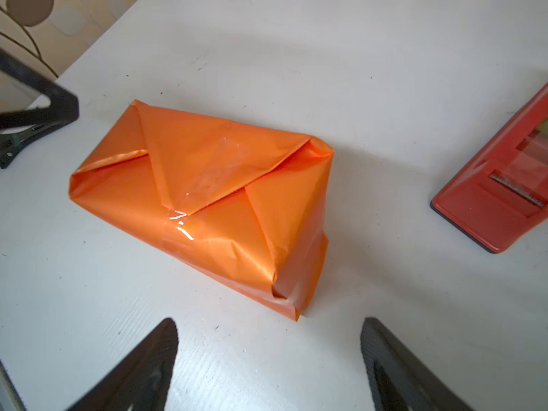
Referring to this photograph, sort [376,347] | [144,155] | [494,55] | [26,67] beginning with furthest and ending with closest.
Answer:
[494,55], [26,67], [144,155], [376,347]

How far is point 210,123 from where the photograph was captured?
135 mm

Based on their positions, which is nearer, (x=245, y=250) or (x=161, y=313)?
(x=245, y=250)

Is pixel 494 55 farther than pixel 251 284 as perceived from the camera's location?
Yes

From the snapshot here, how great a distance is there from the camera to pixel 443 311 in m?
0.189

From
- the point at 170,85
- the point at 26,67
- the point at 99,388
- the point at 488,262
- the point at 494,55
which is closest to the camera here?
the point at 99,388

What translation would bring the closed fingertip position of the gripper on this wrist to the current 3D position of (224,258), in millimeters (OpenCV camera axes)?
(-19, -27, 5)

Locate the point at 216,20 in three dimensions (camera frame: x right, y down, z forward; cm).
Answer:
(-10.9, -33.0, 42.5)

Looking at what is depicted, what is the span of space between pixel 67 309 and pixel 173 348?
0.260 metres

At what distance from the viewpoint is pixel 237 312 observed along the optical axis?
22.0cm

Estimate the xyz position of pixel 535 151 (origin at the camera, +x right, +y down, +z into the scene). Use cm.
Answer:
(18.9, -3.7, 16.9)

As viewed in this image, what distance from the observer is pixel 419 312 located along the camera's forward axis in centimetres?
19.2

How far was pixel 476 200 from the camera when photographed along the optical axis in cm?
17.6

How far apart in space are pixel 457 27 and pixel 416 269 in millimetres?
308

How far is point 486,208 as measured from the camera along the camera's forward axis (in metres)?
0.174

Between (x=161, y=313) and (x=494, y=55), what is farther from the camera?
(x=494, y=55)

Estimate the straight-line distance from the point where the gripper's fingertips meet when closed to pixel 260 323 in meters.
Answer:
0.129

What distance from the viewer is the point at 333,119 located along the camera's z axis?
282 mm

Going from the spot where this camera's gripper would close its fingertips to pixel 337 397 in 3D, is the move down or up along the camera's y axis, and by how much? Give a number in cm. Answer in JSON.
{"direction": "down", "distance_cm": 9.1}

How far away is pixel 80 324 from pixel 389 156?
1.233 feet

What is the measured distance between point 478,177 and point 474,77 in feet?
0.583

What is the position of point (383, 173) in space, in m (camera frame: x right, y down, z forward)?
(0.115, -0.032, 0.243)

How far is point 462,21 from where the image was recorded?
301 mm

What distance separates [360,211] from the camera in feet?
0.763

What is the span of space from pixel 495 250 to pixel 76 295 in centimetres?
41.9

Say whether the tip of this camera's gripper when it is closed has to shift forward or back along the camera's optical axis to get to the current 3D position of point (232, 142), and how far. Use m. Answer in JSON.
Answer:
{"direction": "forward", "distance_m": 0.027}
